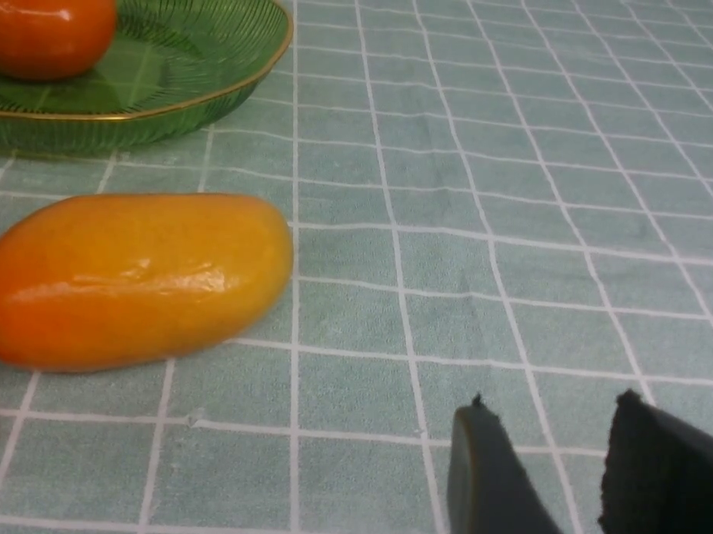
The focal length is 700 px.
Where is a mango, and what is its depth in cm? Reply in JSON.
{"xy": [122, 279], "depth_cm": 23.4}
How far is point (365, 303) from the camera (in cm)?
30.3
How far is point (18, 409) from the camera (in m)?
0.247
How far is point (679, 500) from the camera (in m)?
0.087
